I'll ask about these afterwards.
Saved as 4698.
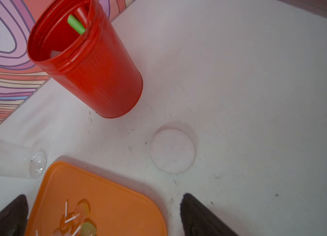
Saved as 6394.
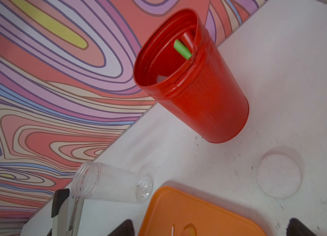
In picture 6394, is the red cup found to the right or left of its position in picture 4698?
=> right
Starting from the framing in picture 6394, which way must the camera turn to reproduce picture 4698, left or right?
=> right
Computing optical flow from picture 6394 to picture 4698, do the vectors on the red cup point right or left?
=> left
